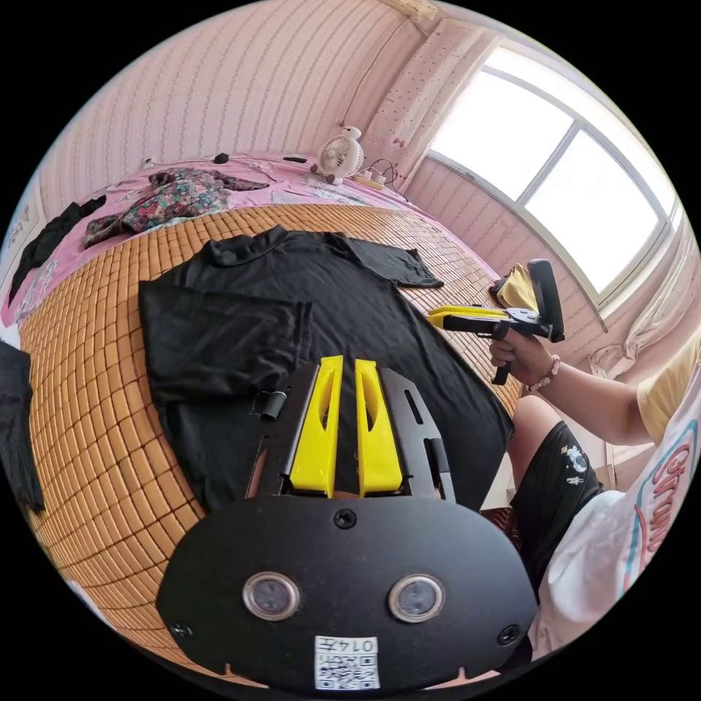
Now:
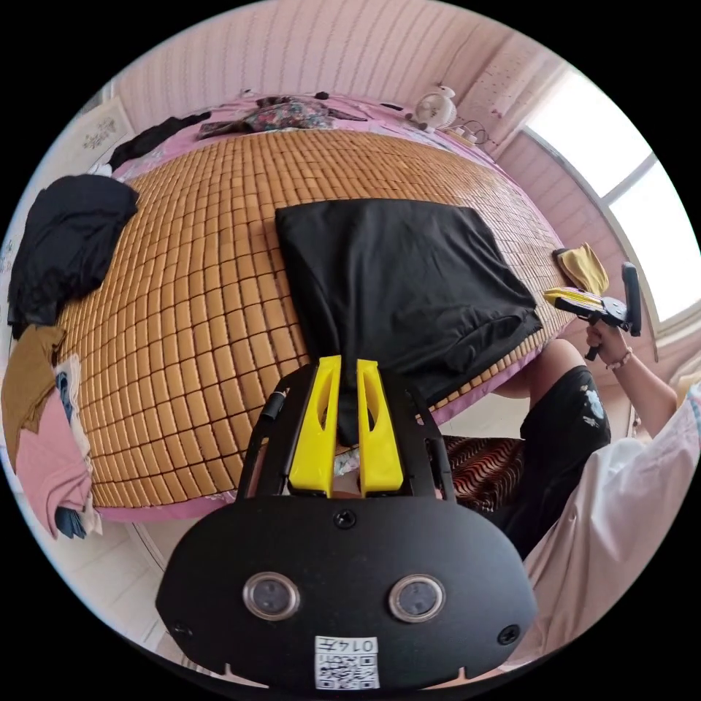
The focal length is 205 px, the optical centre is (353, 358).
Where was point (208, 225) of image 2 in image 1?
[102, 446]
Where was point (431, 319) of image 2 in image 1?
hidden
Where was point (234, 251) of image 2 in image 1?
[151, 501]
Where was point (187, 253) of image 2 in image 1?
[102, 497]
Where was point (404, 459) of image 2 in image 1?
on the gripper
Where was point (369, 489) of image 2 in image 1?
on the gripper
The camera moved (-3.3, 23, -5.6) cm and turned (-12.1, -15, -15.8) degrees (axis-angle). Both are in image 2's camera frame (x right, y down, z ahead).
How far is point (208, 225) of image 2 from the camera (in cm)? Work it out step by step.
Match in image 1: (102, 446)
Lens distortion: too large to triangulate
Estimated depth ~ 26.6 cm
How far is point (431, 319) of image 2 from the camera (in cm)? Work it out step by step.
Match in image 1: hidden, so can't triangulate
Estimated depth ~ 30.5 cm
